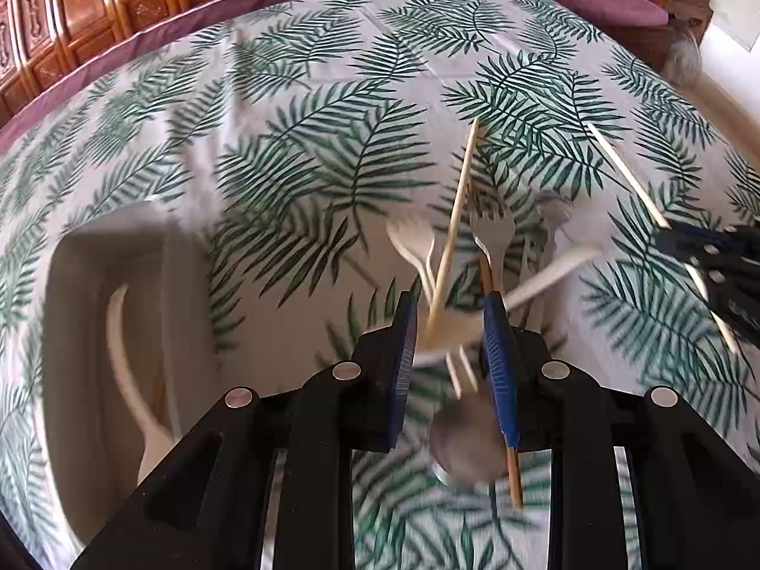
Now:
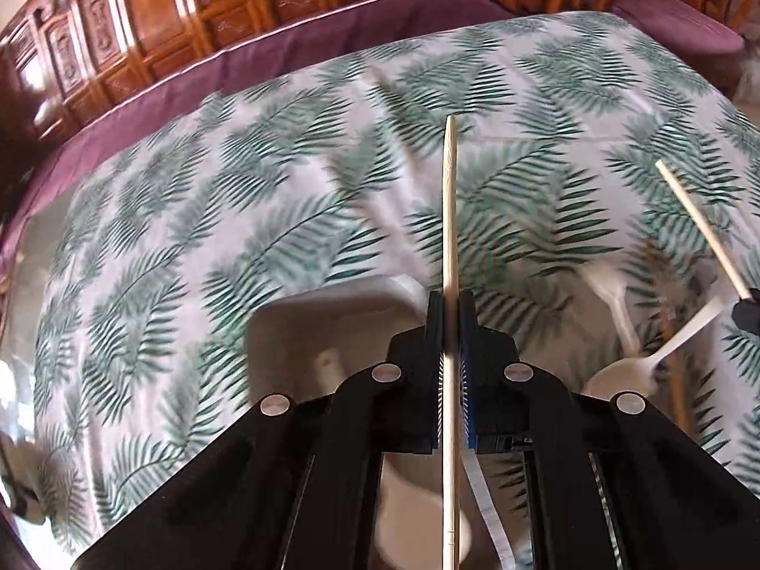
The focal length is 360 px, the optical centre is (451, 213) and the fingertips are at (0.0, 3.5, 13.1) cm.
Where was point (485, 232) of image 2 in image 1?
[282, 168]
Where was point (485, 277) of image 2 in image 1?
[270, 214]
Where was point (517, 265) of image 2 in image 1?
[305, 201]
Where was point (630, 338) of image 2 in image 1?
[426, 285]
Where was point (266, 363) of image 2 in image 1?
[69, 299]
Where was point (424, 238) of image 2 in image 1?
[224, 177]
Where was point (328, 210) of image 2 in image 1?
[157, 158]
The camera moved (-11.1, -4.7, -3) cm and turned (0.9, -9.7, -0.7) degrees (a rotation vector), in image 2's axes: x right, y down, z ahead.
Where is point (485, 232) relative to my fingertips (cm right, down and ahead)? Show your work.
In image 1: (282, 168)
Lens distortion: too large to triangulate
Depth by eye ~ 29.8 cm
Right of the camera = (x - centre x) * depth / focal length = (485 - 451) * 29.8 / 360 = 2.8 cm
Down from the camera = (y - centre y) * depth / focal length = (232 - 213) * 29.8 / 360 = 1.6 cm
Offset = (right, down, depth) - fingertips = (2.8, 1.6, 29.8) - (0.0, 3.5, 13.1) = (2.8, -1.9, 16.7) cm
Between the fingers? no
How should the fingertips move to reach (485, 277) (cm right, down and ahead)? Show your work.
In image 1: (270, 214)
Lens distortion: too large to triangulate
Depth by eye ~ 27.4 cm
Right of the camera = (x - centre x) * depth / focal length = (485 - 451) * 27.4 / 360 = 2.6 cm
Down from the camera = (y - centre y) * depth / focal length = (277 - 213) * 27.4 / 360 = 4.9 cm
Offset = (right, down, depth) - fingertips = (2.6, 4.9, 27.4) - (0.0, 3.5, 13.1) = (2.6, 1.4, 14.3) cm
Between the fingers? no
